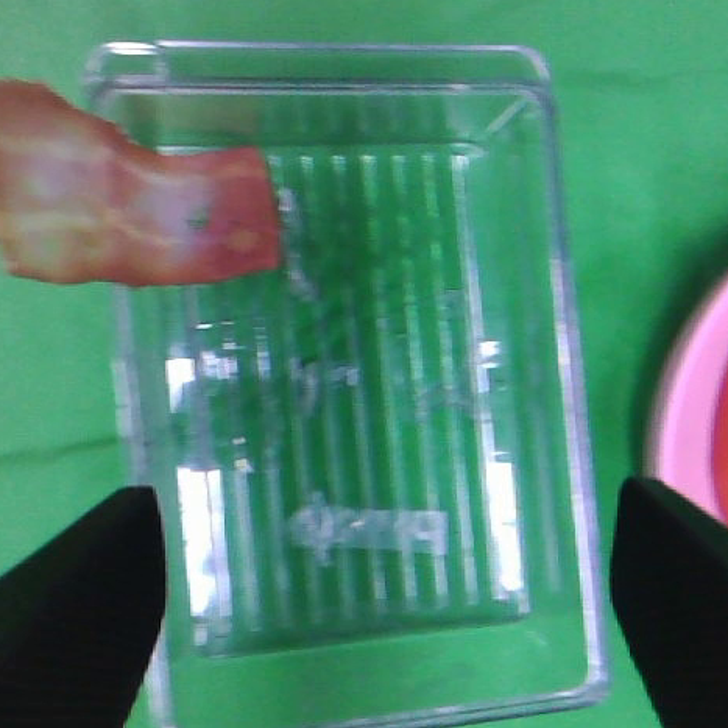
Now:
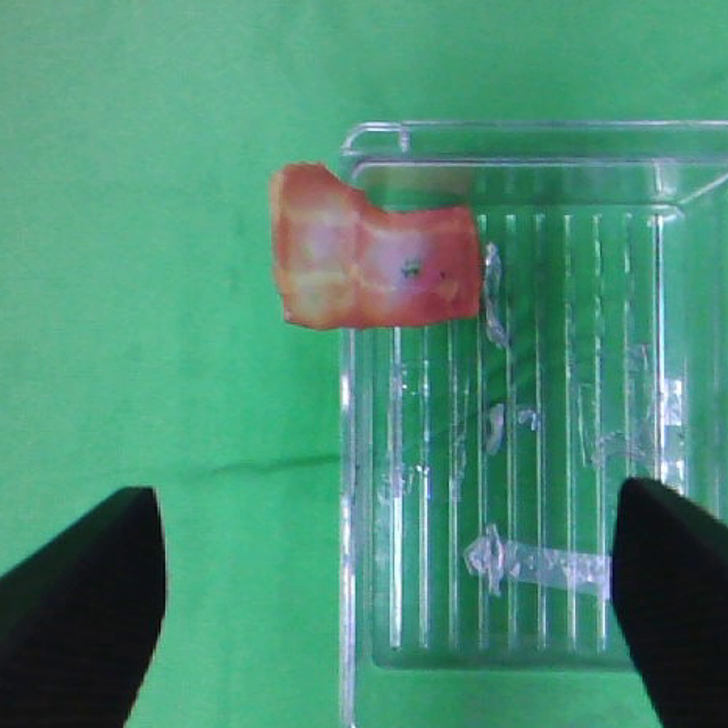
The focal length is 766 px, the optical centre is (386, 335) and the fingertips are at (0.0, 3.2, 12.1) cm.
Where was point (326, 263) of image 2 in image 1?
[63, 205]
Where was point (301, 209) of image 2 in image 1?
[18, 136]
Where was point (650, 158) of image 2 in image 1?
[438, 84]
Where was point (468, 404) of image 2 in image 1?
[277, 365]
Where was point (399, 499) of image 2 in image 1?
[209, 475]
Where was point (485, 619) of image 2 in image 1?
[318, 592]
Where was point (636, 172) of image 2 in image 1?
[432, 106]
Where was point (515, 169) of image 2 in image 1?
[300, 101]
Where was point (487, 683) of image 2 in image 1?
[323, 660]
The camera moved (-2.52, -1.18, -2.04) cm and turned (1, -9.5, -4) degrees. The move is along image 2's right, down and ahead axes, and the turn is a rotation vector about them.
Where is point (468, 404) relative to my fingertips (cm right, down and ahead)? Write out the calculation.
Same point in image 1: (277, 365)
Lens distortion: small
With the camera's turn undone = (277, 365) rotated by (-1, 9.5, 4) degrees = (402, 375)
Parallax in x = 402 - 468 = -66 px
Pixels from centre = 402 - 386 = 16 px
Depth = (focal length * move right - pixels from centre * move ahead) / parallax = (766 * (-2.52) - 16 * (-2.04)) / (-66) = (-1930.32 - (-32.64)) / (-66) = -1897.68 / (-66) = 28.8 cm
Right of the camera = (x - centre x) * depth / focal length = (468 - 386) * 28.8 / 766 = 3.1 cm
Down from the camera = (y - centre y) * depth / focal length = (404 - 335) * 28.8 / 766 = 2.6 cm
From the fingertips = (right, down, depth) - fingertips = (3.1, 2.6, 28.8) - (0.0, 3.2, 12.1) = (3.1, -0.6, 16.7) cm
Between the fingers? no
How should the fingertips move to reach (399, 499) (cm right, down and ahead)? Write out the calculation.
Same point in image 1: (209, 475)
Lens distortion: small
With the camera's turn undone = (209, 475) rotated by (-1, 9.5, 4) degrees = (329, 477)
Parallax in x = 329 - 399 = -70 px
Pixels from centre = 329 - 386 = -57 px
Depth = (focal length * move right - pixels from centre * move ahead) / parallax = (766 * (-2.52) - (-57) * (-2.04)) / (-70) = (-1930.32 - 116.28) / (-70) = -2046.6 / (-70) = 29.2 cm
Right of the camera = (x - centre x) * depth / focal length = (399 - 386) * 29.2 / 766 = 0.5 cm
Down from the camera = (y - centre y) * depth / focal length = (499 - 335) * 29.2 / 766 = 6.3 cm
From the fingertips = (right, down, depth) - fingertips = (0.5, 6.3, 29.2) - (0.0, 3.2, 12.1) = (0.5, 3.1, 17.1) cm
Between the fingers? no
